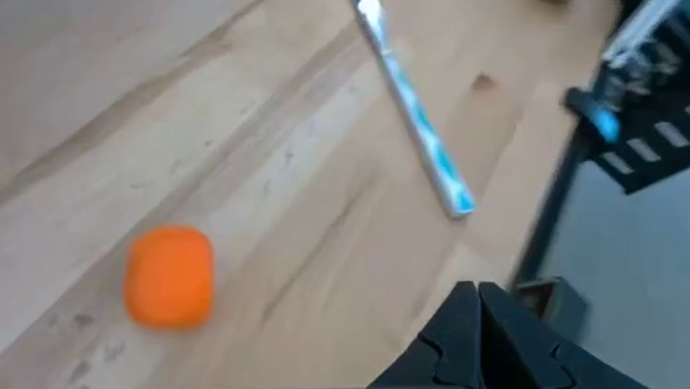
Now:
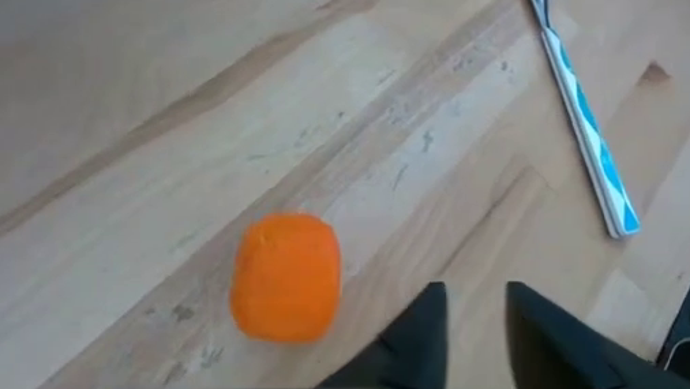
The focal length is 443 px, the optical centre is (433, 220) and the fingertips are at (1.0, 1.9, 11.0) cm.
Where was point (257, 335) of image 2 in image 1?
[151, 329]
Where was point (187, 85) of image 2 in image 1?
[65, 131]
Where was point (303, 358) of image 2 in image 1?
[194, 342]
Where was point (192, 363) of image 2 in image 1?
[96, 360]
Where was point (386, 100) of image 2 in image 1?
[249, 127]
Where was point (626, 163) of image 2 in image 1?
[462, 157]
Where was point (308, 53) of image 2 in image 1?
[174, 95]
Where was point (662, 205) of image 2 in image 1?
[496, 187]
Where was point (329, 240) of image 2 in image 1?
[206, 247]
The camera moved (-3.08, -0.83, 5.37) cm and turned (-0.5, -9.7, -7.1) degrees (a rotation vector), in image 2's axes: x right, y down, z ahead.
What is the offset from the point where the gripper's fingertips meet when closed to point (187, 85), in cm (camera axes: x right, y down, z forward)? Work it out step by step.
In image 1: (65, 131)
Lens distortion: small
With the camera's turn undone = (65, 131) rotated by (0.5, 9.7, 7.1) degrees = (188, 101)
Parallax in y = 101 - 85 = 16 px
Pixels from centre = 101 - 220 = -119 px
Depth = (focal length * move down - pixels from centre * move ahead) / parallax = (443 * (-0.83) - (-119) * 5.37) / 16 = (-367.69 - (-639.03)) / 16 = 271.34 / 16 = 17.0 cm
Right of the camera = (x - centre x) * depth / focal length = (187 - 433) * 17.0 / 443 = -9.4 cm
Down from the camera = (y - centre y) * depth / focal length = (85 - 220) * 17.0 / 443 = -5.2 cm
From the fingertips = (right, down, depth) - fingertips = (-9.4, -5.2, 17.0) - (1.0, 1.9, 11.0) = (-10.4, -7.1, 6.0) cm
Between the fingers? no
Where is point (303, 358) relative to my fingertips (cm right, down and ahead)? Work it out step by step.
In image 1: (194, 342)
Lens distortion: small
With the camera's turn undone = (194, 342) rotated by (0.5, 9.7, 7.1) degrees = (272, 305)
Parallax in y = 305 - 358 = -53 px
Pixels from centre = 305 - 220 = 85 px
Depth = (focal length * move down - pixels from centre * move ahead) / parallax = (443 * (-0.83) - 85 * 5.37) / (-53) = (-367.69 - 456.45) / (-53) = -824.14 / (-53) = 15.5 cm
Right of the camera = (x - centre x) * depth / focal length = (303 - 433) * 15.5 / 443 = -4.5 cm
Down from the camera = (y - centre y) * depth / focal length = (358 - 220) * 15.5 / 443 = 4.8 cm
From the fingertips = (right, down, depth) - fingertips = (-4.5, 4.8, 15.5) - (1.0, 1.9, 11.0) = (-5.5, 2.9, 4.5) cm
Between the fingers? no
